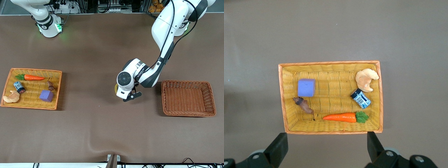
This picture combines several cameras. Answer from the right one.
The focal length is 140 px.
The distance between the lens and the spot at x=229, y=118 is 24 in.
The segment joining the yellow basket located at x=329, y=132 and the spot at x=378, y=16 has a length of 20 in.
In this image, the depth of the yellow basket located at x=329, y=132 is roughly 21 in.
In camera coordinates, the spot at x=378, y=16 has a depth of 22 in.
The camera is separated from the spot at x=254, y=142 by 24 in.
The depth of the spot at x=441, y=110 is 23 in.
The distance between the lens and the spot at x=415, y=32 is 22 in.
From where the picture was taken, the spot at x=230, y=7 is about 23 in away.
